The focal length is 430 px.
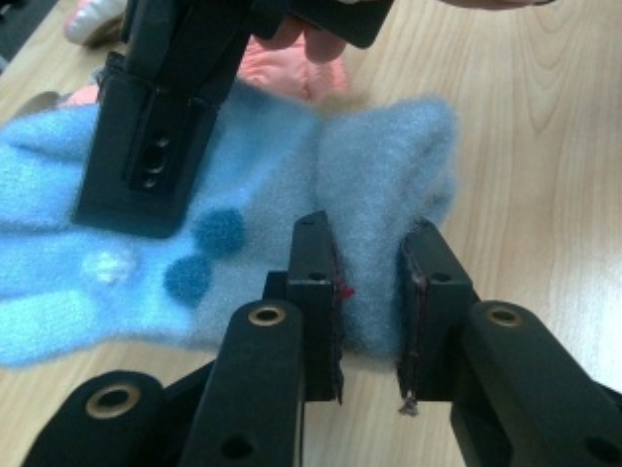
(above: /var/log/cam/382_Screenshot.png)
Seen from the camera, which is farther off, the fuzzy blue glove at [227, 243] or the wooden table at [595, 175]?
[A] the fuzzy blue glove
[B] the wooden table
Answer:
B
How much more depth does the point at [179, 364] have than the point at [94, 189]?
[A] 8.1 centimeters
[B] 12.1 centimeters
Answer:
B
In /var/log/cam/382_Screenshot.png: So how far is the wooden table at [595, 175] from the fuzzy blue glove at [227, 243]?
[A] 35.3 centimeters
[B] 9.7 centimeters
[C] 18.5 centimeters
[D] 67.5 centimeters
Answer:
C
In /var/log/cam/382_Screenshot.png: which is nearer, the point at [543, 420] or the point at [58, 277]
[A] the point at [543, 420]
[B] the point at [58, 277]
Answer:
A
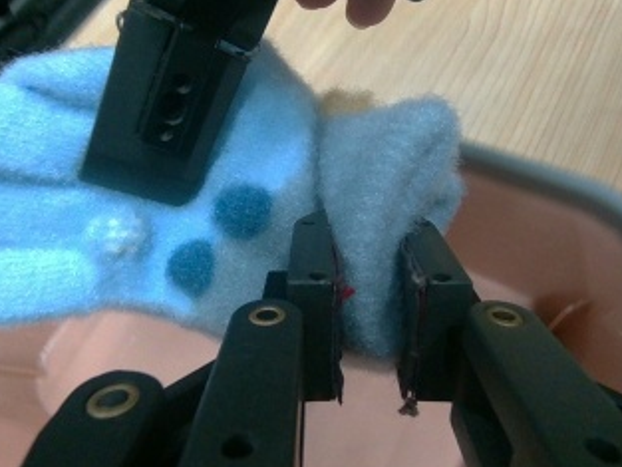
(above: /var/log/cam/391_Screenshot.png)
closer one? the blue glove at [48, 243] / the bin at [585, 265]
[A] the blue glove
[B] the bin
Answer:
A
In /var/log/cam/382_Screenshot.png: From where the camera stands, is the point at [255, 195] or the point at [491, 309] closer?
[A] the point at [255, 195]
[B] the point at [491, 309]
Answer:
B
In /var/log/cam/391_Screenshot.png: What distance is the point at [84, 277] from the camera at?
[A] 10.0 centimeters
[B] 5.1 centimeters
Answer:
A
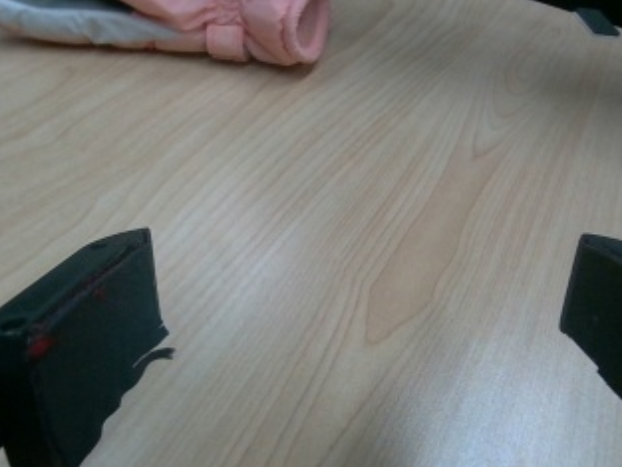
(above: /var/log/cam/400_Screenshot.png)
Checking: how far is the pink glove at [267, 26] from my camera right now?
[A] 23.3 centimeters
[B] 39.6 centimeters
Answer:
A
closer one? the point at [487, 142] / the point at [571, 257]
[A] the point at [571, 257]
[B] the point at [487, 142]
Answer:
A
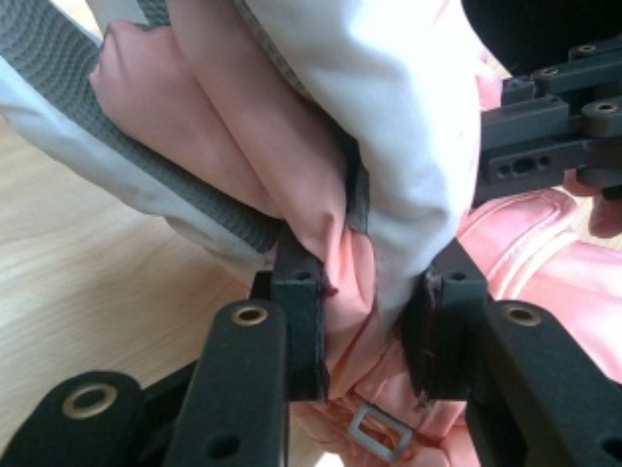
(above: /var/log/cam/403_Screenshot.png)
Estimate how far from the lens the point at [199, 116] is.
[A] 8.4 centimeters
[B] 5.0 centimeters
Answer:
A
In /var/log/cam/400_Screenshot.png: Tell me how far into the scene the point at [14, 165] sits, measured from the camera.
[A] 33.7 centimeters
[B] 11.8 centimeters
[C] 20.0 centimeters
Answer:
C
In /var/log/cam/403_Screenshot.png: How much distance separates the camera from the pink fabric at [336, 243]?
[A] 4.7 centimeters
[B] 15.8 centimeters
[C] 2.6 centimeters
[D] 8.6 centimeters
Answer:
D
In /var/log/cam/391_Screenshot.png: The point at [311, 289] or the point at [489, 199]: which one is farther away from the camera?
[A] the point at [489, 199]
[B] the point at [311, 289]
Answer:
A
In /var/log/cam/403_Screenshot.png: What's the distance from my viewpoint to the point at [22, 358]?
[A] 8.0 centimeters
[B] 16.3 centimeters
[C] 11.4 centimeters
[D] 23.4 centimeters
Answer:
B
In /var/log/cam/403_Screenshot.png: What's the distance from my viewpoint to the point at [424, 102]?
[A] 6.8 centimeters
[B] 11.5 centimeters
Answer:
A
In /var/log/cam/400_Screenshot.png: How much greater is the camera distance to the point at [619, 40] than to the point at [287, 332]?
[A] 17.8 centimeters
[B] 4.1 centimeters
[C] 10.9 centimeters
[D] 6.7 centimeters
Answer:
A
